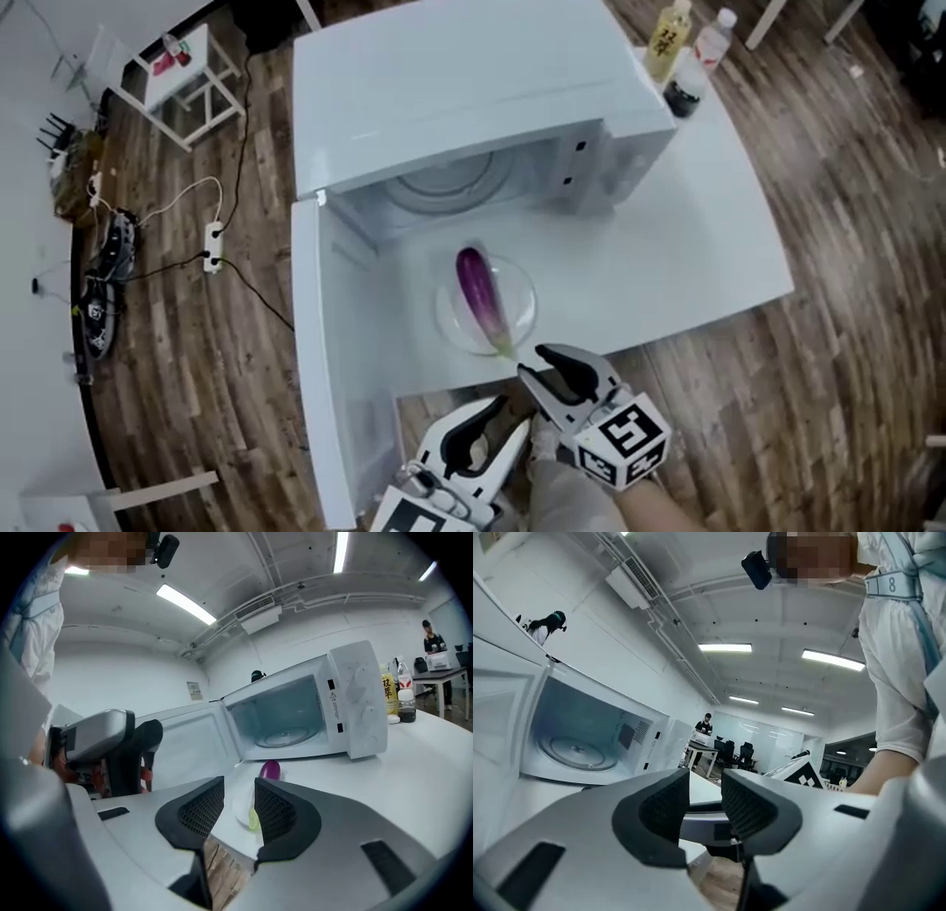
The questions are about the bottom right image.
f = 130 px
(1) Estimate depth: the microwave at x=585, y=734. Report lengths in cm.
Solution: 39.7 cm
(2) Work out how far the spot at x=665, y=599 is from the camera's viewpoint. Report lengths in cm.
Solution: 204.6 cm
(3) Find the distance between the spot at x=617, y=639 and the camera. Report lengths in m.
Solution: 2.085 m
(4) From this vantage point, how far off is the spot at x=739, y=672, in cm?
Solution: 461.0 cm
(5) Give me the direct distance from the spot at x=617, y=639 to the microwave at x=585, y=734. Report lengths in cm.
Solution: 279.9 cm
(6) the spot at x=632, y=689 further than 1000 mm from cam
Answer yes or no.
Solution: yes
